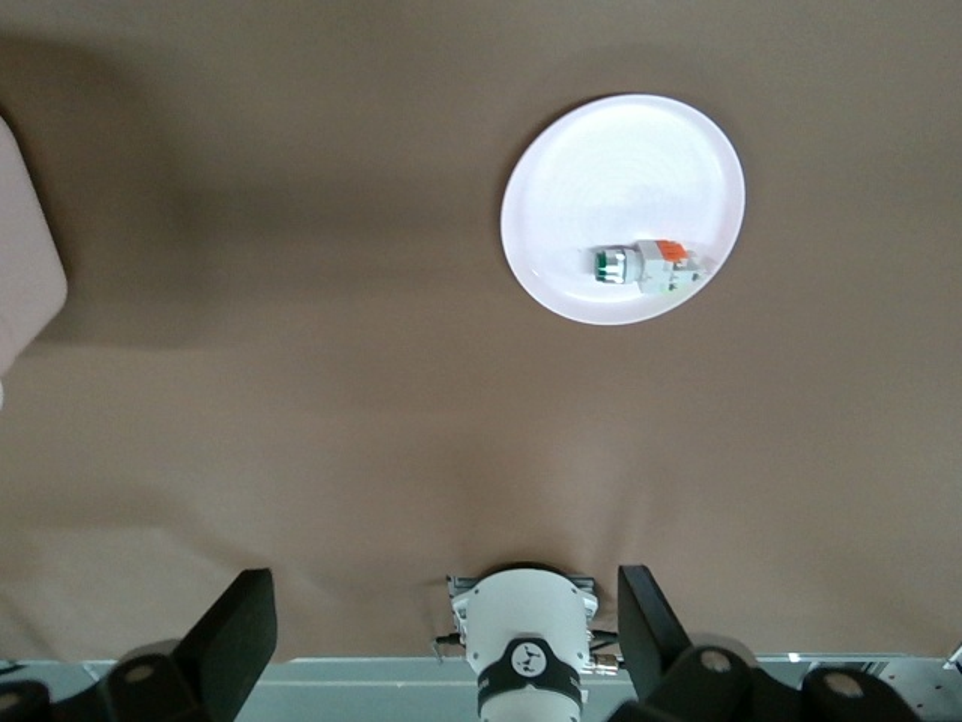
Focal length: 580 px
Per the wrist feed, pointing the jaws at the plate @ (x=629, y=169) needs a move up.
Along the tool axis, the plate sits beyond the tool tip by 11.5 in.
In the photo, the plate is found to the right of the gripper.
